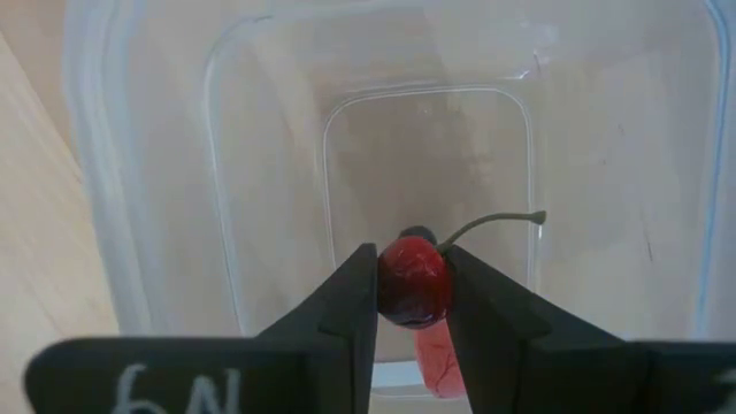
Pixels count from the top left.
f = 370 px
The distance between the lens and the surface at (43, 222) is 5.6 inches.
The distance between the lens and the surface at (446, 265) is 3.7 inches.
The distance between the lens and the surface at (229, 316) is 5.9 inches.
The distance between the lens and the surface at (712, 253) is 5.5 inches.
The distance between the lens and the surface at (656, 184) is 5.3 inches.
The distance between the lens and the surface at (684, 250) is 5.5 inches.
